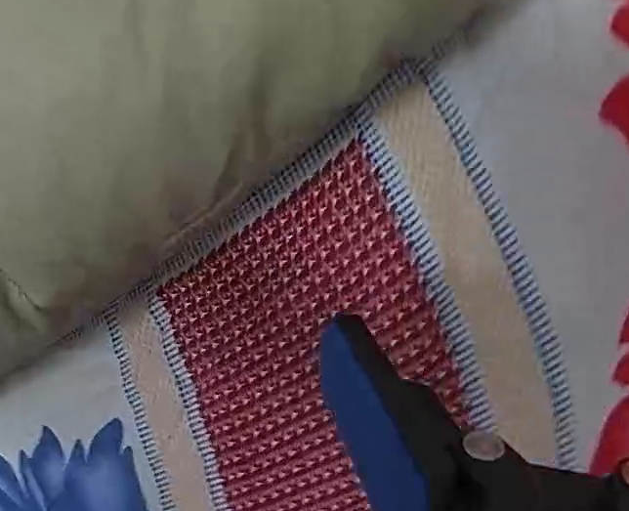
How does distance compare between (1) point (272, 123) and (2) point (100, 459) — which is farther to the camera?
(2) point (100, 459)

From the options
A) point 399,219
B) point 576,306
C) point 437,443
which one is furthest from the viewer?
point 399,219

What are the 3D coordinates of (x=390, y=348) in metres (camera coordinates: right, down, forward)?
(0.023, 0.028, 0.178)

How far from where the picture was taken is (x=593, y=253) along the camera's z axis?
0.481ft

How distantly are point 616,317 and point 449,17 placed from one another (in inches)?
3.42

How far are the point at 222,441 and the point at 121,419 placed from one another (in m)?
0.046

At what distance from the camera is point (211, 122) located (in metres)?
0.152

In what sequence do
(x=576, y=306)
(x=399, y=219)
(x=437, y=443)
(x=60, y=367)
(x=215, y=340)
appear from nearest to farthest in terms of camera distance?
(x=437, y=443)
(x=576, y=306)
(x=399, y=219)
(x=215, y=340)
(x=60, y=367)

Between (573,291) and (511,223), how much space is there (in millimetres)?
26

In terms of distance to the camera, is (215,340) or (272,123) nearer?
(272,123)

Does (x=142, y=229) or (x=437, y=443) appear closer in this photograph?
(x=437, y=443)

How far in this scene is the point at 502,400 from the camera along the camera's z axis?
162 millimetres

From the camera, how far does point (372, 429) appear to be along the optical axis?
9.7 centimetres

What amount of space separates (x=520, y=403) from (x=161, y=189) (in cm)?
11.9

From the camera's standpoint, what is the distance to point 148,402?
21.4 centimetres

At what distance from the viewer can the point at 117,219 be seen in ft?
0.565

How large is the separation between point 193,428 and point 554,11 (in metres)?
0.176

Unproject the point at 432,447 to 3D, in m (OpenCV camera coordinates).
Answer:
(0.019, 0.028, 0.085)

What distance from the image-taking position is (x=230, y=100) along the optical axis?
148 mm

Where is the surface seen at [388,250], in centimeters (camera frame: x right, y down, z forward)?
(2.2, -0.1, 17.7)

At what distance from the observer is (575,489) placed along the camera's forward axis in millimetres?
84

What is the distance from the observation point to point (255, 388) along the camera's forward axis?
0.198 meters

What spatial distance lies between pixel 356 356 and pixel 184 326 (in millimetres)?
115
